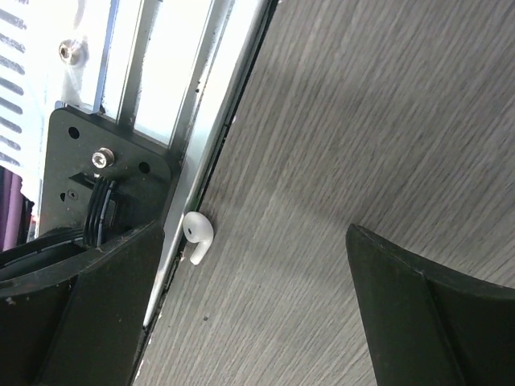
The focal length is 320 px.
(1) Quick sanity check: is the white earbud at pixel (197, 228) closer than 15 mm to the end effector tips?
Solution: no
